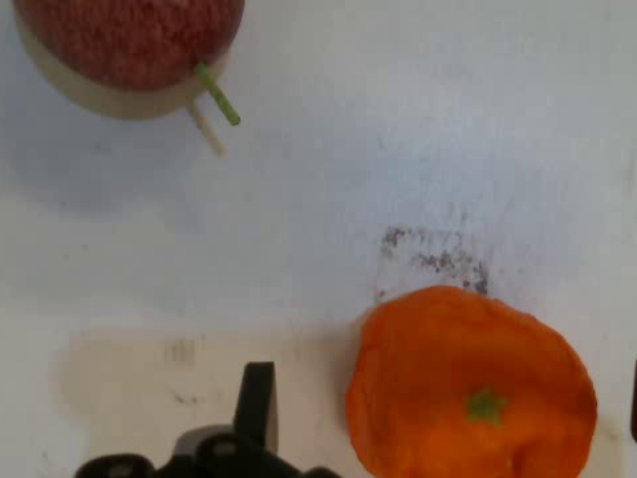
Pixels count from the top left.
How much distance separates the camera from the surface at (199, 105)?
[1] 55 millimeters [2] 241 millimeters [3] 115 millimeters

2

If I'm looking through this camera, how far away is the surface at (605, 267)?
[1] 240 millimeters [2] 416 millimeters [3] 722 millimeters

1

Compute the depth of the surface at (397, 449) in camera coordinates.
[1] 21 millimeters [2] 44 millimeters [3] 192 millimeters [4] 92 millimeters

3

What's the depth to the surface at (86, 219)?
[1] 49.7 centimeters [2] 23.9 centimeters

2

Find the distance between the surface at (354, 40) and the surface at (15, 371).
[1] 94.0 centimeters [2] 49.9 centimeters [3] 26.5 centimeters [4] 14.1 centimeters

4

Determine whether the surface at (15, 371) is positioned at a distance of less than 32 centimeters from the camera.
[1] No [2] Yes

2

